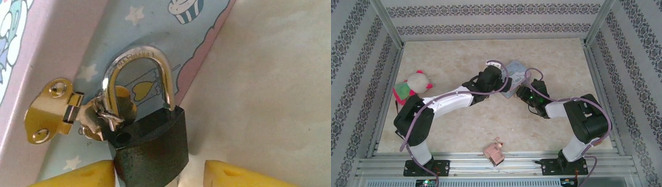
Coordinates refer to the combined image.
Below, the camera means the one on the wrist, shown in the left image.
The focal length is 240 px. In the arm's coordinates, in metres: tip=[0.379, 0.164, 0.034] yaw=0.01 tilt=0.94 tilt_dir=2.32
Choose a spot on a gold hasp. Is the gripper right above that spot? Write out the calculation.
Gold hasp: at (53, 112)
Spot straight below the gripper: (159, 172)
Gap right in the image ≈ -0.010 m
Gap up in the image ≈ 0.021 m
Image right, in the arm's axes = (cos(yaw), sin(yaw)) = (cos(0.01), sin(0.01)) = (1.000, 0.010)
Image up, in the arm's axes = (-sin(yaw), cos(yaw)) = (-0.010, 1.000)
Move = gap right × image right + gap up × image up = -0.010 × (1.000, 0.010) + 0.021 × (-0.010, 1.000) = (-0.010, 0.021) m
Target = tip + move = (0.379, 0.164) + (-0.010, 0.021) = (0.369, 0.185) m
Length of the move = √((-0.010)² + 0.021²) = 0.023 m
Lined up (within 0.02 m)? 0.023 ≥ 0.02, so no
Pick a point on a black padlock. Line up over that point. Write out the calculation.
Black padlock: at (148, 155)
Spot straight below the gripper: (159, 172)
Gap right in the image ≈ 0.004 m
Gap up in the image ≈ 0.007 m
Image right, in the arm's axes = (cos(yaw), sin(yaw)) = (cos(0.01), sin(0.01)) = (1.000, 0.010)
Image up, in the arm's axes = (-sin(yaw), cos(yaw)) = (-0.010, 1.000)
Move = gap right × image right + gap up × image up = 0.004 × (1.000, 0.010) + 0.007 × (-0.010, 1.000) = (0.004, 0.007) m
Target = tip + move = (0.379, 0.164) + (0.004, 0.007) = (0.383, 0.171) m
Length of the move = √(0.004² + 0.007²) = 0.008 m
Lined up before the move (within 0.02 m)? 0.008 < 0.02, so yes
